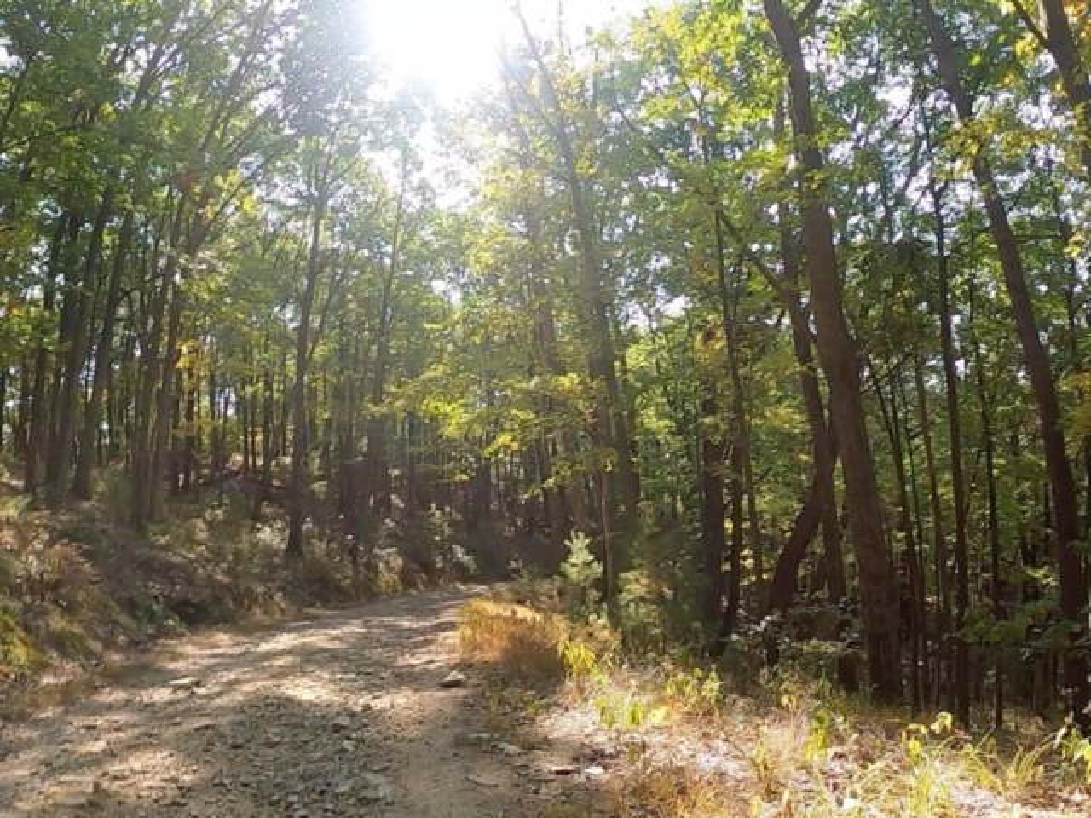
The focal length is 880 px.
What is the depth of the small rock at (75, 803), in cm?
550.4
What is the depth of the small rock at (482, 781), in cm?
591.4
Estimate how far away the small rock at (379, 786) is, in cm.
585.4
